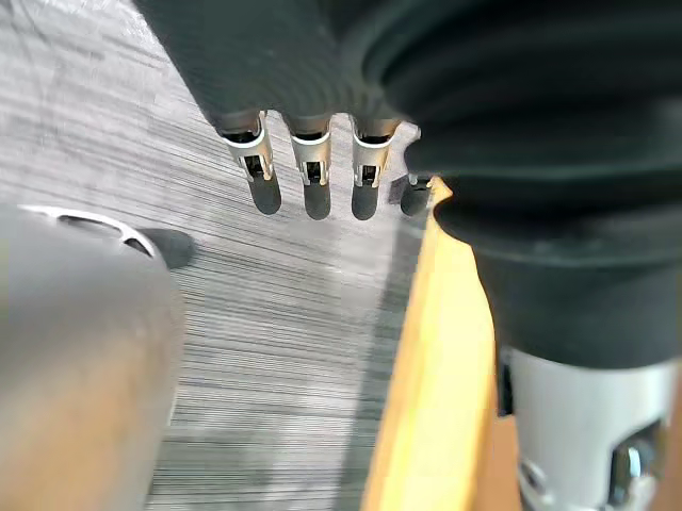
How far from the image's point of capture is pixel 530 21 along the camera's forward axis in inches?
1.59

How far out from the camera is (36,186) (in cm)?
47.2

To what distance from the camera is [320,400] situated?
64.1 cm

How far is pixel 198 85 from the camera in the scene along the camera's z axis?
3.31 inches

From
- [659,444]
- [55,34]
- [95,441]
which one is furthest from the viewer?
[55,34]

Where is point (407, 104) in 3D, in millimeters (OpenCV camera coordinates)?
(11, -32, 63)

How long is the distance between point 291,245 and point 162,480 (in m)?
0.450

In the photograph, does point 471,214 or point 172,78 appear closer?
point 471,214

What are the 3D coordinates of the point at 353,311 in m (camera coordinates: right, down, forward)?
(0.006, 0.094, 0.666)

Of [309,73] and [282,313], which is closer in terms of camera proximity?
[309,73]

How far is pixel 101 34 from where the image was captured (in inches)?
19.68

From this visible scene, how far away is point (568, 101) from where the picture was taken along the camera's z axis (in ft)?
0.142

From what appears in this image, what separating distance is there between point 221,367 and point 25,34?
594 millimetres

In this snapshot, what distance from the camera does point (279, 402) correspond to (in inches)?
24.03

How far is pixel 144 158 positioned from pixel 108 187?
7.2 centimetres

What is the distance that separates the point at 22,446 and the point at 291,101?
138mm

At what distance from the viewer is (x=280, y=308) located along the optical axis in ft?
1.999

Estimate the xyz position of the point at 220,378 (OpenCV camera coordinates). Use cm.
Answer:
(-23.0, 19.9, 57.0)

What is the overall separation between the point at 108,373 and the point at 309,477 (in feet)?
1.997

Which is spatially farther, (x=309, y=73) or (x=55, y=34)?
(x=55, y=34)

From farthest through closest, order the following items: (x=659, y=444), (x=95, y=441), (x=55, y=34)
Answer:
(x=55, y=34), (x=95, y=441), (x=659, y=444)

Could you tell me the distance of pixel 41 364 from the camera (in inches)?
4.58

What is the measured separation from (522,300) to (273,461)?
680mm
